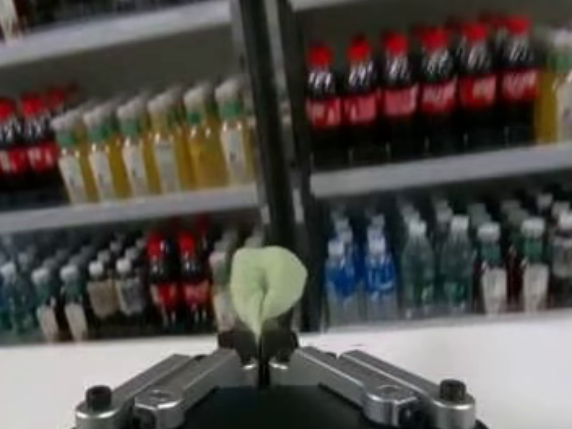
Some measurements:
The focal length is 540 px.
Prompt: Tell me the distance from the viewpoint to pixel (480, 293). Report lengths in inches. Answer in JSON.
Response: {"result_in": 43.2}

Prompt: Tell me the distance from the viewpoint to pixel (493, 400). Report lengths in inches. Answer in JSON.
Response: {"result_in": 11.4}

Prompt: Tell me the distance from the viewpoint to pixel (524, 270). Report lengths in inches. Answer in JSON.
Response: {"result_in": 42.2}

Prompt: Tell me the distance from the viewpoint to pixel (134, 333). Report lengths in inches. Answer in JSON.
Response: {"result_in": 46.2}

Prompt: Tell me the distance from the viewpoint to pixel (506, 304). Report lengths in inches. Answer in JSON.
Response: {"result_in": 42.8}

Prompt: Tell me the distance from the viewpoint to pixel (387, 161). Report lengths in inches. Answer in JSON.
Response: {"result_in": 41.5}

